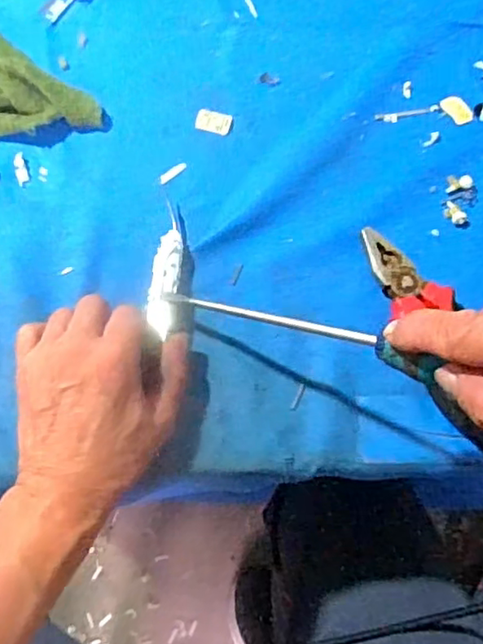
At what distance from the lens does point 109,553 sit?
93.1cm

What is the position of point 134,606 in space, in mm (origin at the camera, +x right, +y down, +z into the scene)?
(-164, 435, 917)

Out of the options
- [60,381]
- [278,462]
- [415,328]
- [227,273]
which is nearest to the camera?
[415,328]

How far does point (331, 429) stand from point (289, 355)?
0.05 meters

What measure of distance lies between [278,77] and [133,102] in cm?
11.5

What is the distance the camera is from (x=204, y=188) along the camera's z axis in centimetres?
43.8

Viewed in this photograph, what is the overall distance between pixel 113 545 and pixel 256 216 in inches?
27.21

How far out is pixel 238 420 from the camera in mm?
385

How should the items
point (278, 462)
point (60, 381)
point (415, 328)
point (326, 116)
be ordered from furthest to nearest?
point (326, 116) > point (278, 462) > point (60, 381) > point (415, 328)

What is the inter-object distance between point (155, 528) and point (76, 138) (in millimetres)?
681

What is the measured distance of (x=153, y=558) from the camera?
3.060ft

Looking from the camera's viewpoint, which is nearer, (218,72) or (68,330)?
(68,330)

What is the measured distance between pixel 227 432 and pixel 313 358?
0.07 m

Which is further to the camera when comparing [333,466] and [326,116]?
[326,116]

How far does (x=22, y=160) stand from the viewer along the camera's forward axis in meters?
0.43

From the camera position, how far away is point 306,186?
17.45 inches

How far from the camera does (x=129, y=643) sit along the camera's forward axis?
90.1 cm

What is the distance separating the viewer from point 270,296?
41.5cm

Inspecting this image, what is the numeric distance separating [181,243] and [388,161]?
0.17 m

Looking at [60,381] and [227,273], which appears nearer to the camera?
[60,381]

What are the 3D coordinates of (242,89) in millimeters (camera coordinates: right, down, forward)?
(0, -181, 473)

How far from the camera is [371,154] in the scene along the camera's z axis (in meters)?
0.46

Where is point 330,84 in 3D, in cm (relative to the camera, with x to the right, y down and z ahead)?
(6.7, -18.5, 48.0)
